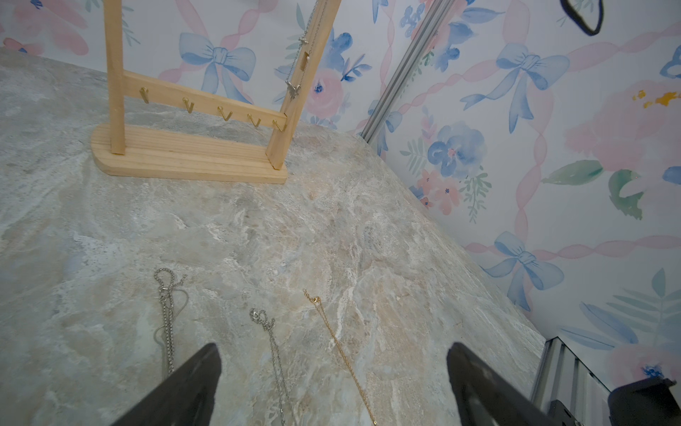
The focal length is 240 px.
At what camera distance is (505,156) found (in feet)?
1.878

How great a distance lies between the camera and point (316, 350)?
9.78 inches

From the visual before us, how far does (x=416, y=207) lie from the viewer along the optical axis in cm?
63.1

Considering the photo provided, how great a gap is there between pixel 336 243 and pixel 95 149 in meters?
0.316

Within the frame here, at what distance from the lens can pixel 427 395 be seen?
276 mm

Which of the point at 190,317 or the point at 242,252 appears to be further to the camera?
the point at 242,252

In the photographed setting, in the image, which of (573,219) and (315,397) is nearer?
(315,397)

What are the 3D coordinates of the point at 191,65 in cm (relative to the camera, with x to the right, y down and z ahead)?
(-28.3, -27.9, 46.8)

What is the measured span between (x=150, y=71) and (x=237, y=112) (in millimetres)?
258

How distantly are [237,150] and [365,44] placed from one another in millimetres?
469

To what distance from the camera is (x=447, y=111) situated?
0.665 metres

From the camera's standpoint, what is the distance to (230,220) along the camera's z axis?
1.017 feet

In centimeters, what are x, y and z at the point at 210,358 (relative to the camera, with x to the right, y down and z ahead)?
(-4.5, 4.8, 8.7)

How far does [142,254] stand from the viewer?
0.231m

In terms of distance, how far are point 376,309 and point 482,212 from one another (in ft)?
1.475

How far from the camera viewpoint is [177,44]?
0.436 meters

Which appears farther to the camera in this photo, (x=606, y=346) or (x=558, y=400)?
(x=606, y=346)

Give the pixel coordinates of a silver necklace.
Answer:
(294, 91)
